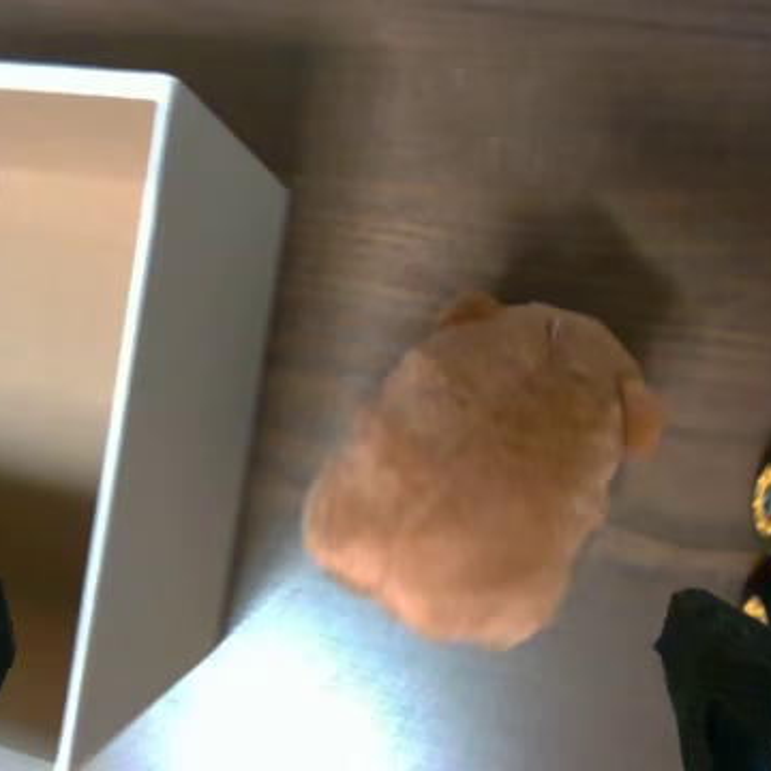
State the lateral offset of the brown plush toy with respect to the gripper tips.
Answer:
right: 1.4 in
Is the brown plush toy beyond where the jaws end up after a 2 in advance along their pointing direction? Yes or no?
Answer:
yes
